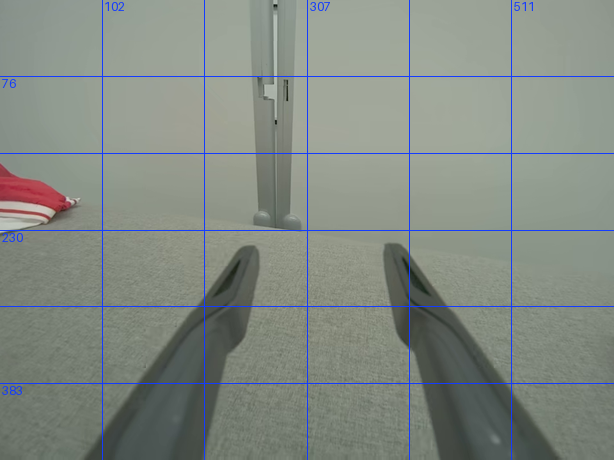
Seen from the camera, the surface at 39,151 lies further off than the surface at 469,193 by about 18.1 cm.
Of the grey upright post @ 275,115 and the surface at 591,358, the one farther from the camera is the grey upright post @ 275,115.
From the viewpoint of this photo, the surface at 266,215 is 68.2 cm away.
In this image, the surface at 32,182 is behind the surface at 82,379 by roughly 18.3 cm.
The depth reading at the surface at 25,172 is 78.6 cm.
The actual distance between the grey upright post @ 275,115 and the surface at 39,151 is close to 61.2 cm.
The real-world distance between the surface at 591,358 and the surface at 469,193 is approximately 40.7 cm.
